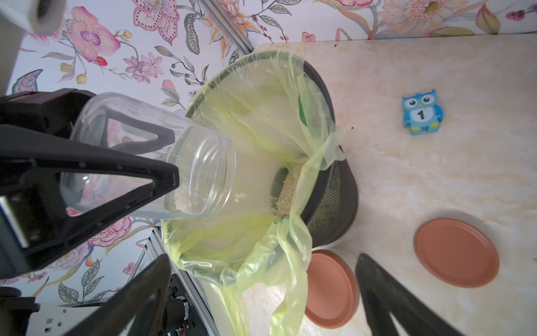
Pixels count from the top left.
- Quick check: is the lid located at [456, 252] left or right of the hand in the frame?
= right
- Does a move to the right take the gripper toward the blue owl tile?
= Yep
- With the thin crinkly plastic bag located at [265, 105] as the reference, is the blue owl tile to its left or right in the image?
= right
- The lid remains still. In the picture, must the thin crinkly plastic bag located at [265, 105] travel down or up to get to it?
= down
